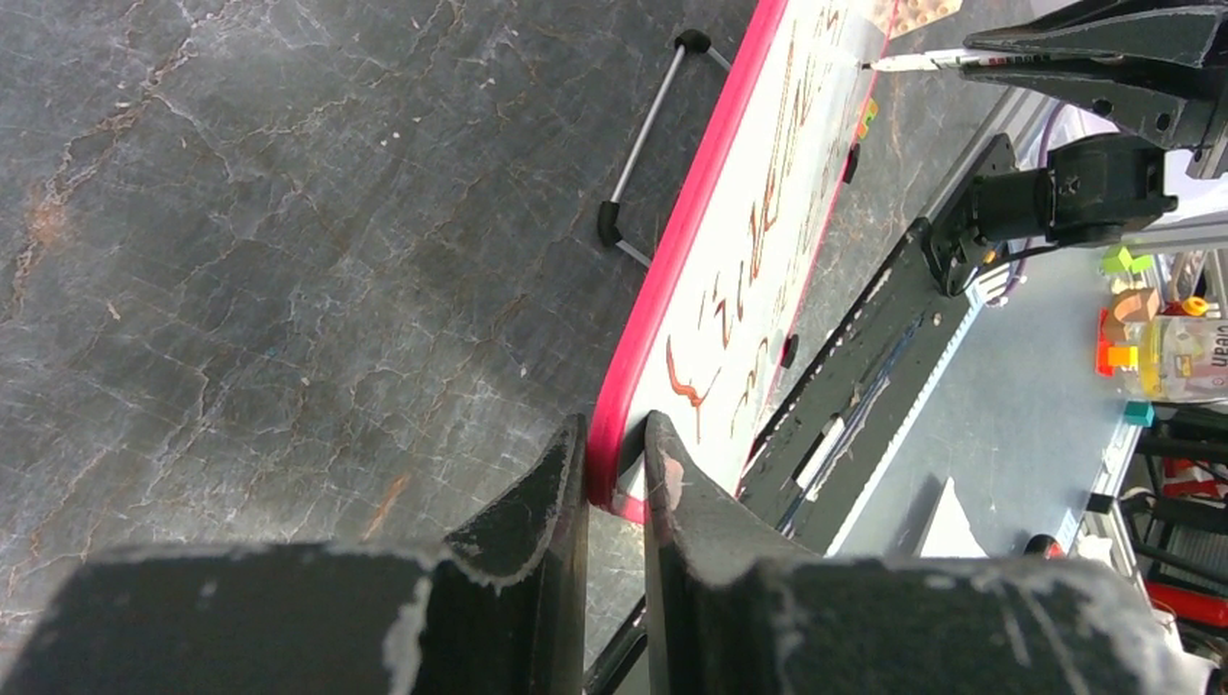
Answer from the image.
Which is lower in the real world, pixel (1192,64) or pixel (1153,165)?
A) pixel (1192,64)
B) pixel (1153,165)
B)
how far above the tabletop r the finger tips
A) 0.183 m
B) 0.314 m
A)
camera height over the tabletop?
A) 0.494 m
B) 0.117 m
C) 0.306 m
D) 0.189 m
C)
